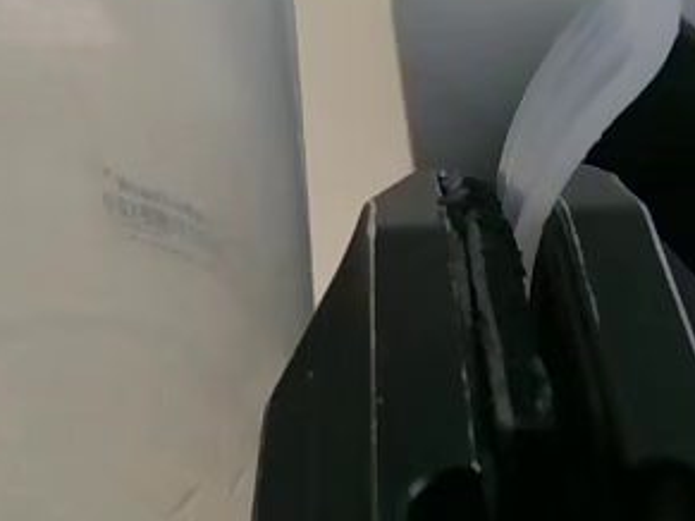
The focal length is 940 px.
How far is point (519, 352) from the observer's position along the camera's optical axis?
65 mm

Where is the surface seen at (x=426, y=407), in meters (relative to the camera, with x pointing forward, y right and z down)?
(0.059, 0.005, 0.009)

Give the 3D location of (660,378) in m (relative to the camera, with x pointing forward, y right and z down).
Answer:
(0.059, 0.020, 0.008)

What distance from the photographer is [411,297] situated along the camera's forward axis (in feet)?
0.21

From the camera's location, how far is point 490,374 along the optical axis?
63mm

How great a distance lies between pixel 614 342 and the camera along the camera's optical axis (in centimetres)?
6.0

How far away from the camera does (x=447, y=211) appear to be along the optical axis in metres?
0.07

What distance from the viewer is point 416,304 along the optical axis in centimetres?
6.5

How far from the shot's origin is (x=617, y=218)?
7.0 centimetres

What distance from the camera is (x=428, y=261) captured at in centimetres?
6.8

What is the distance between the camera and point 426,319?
64mm
